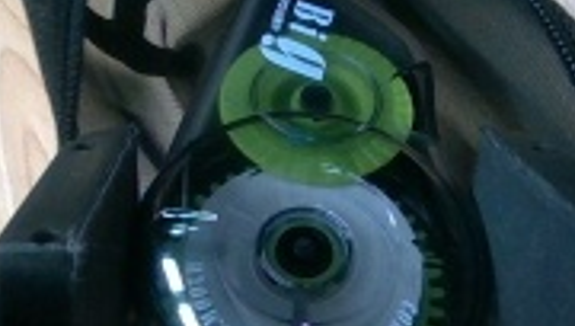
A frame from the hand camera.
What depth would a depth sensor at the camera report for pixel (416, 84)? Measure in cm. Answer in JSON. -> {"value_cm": 9.9}
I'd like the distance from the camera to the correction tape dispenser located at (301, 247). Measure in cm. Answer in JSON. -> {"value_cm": 8.6}
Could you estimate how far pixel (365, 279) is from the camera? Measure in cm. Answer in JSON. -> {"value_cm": 8.5}
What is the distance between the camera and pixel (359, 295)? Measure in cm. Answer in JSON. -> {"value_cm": 8.4}
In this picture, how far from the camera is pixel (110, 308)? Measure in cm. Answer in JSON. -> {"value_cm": 8.2}
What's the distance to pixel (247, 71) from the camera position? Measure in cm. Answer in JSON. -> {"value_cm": 9.6}
